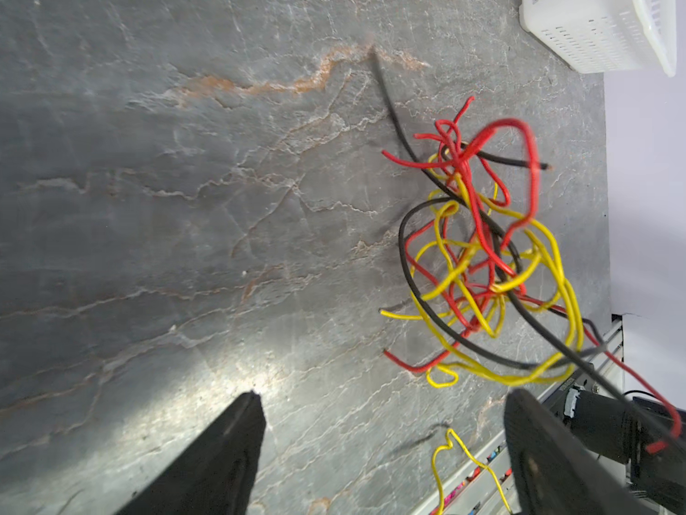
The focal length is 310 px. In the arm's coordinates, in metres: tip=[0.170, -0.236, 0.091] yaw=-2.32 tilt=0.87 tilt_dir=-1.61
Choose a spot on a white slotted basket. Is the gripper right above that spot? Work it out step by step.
White slotted basket: at (605, 21)
Spot straight below the gripper: (265, 352)
Error right in the image ~ 0.289 m
Error up in the image ~ 0.248 m
Image right, in the arm's axes = (cos(yaw), sin(yaw)) = (cos(-2.32), sin(-2.32)) = (-0.681, -0.732)
Image up, in the arm's axes = (-sin(yaw), cos(yaw)) = (0.732, -0.681)
Move = error right * image right + error up * image up = 0.289 * (-0.681, -0.732) + 0.248 * (0.732, -0.681) = (-0.015, -0.380) m
New position = tip + move = (0.170, -0.236) + (-0.015, -0.380) = (0.155, -0.616) m
Distance to move = sqrt((-0.015)**2 + (-0.380)**2) = 0.380 m
Lined up (within 0.02 m)? 0.380 >= 0.02, so no
